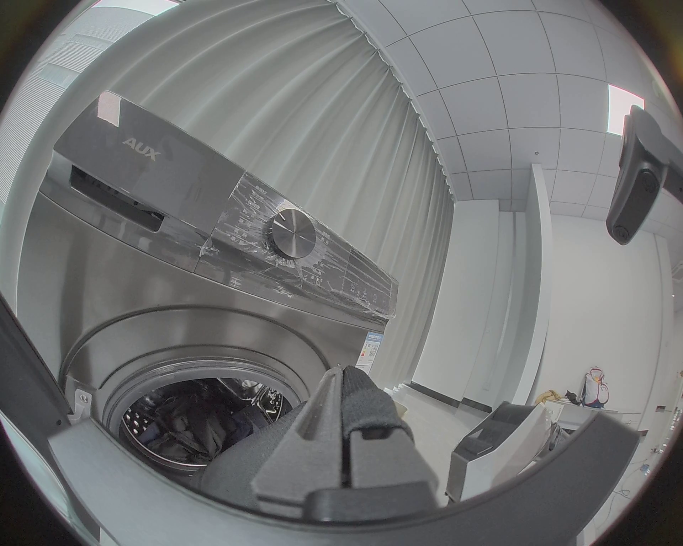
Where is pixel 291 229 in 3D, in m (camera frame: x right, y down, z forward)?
(-0.056, -0.049, 0.201)

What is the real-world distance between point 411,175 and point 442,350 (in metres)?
2.090

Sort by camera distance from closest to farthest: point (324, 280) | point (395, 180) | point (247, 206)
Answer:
1. point (247, 206)
2. point (324, 280)
3. point (395, 180)

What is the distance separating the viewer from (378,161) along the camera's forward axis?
43.99 inches

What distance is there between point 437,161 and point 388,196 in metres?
1.489

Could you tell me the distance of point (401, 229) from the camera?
55.29 inches

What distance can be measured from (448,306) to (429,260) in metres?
0.807

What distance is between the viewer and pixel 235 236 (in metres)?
0.166

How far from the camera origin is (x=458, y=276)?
2.306m

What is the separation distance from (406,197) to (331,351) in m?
1.464

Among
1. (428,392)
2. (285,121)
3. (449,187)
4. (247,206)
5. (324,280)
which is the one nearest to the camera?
(247,206)

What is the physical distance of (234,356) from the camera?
19.2 cm

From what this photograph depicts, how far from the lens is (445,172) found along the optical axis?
219.6cm

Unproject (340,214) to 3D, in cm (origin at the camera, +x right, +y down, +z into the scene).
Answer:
(-0.4, -30.3, 93.8)

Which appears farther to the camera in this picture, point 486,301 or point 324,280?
point 486,301

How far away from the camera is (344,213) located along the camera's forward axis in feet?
3.147

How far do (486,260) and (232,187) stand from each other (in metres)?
2.877

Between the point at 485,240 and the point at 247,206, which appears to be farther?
the point at 485,240

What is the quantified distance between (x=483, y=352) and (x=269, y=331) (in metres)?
2.649

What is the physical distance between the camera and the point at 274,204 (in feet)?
0.650

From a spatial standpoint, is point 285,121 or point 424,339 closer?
point 285,121

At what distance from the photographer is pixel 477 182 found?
207.2 centimetres

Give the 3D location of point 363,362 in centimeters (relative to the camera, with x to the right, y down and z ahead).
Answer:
(4.6, 18.5, 35.4)
